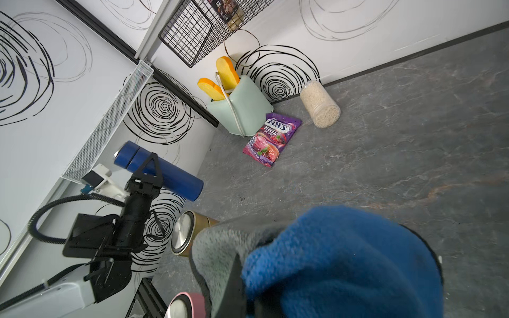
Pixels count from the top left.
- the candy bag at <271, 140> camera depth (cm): 53.2
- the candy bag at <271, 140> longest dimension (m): 0.161
